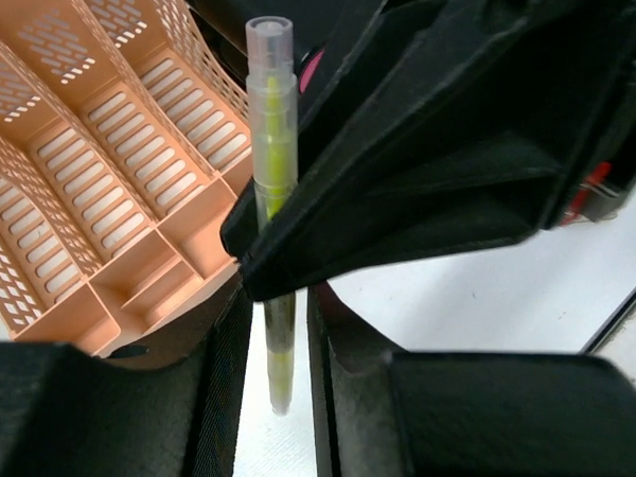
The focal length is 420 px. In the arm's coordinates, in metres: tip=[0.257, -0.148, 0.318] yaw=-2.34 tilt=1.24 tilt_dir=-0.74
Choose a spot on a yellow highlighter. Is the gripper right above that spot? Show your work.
Yellow highlighter: pixel (271, 80)
Going straight down, the gripper lands at: (278, 274)
Error right in the image ~ 0.008 m
Error up in the image ~ 0.020 m
Image right, in the arm's axes = (cos(yaw), sin(yaw)) = (cos(-2.34), sin(-2.34)) = (-0.696, -0.718)
Image up, in the arm's axes = (-sin(yaw), cos(yaw)) = (0.718, -0.696)
Move = error right * image right + error up * image up = 0.008 * (-0.696, -0.718) + 0.020 * (0.718, -0.696) = (0.009, -0.020) m
New position = tip + move = (0.257, -0.148) + (0.009, -0.020) = (0.266, -0.168) m
Distance to move = sqrt(0.009**2 + (-0.020)**2) = 0.022 m
Lined up (within 0.02 m)? 0.022 >= 0.02, so no
